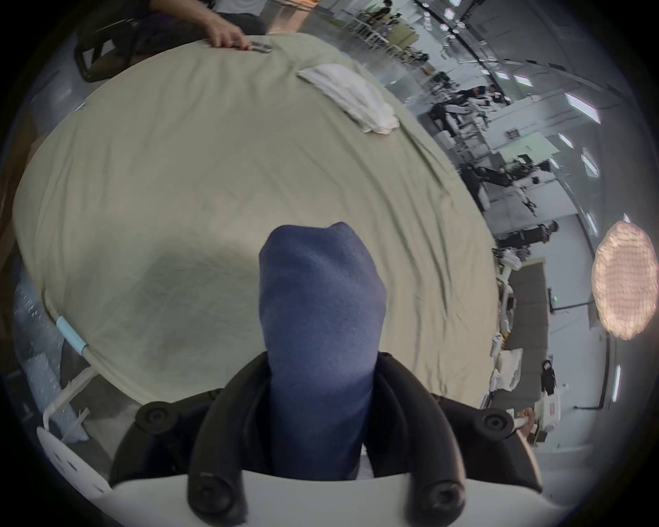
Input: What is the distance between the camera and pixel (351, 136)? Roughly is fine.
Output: approximately 35 cm
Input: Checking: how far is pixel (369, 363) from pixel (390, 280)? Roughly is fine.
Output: approximately 25 cm
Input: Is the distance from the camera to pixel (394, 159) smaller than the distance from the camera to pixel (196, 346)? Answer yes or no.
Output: no
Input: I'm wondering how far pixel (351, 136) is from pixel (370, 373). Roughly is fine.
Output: approximately 42 cm
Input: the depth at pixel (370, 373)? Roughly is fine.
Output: approximately 8 cm
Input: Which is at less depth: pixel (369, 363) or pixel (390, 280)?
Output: pixel (369, 363)
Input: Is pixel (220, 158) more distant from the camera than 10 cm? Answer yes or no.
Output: yes
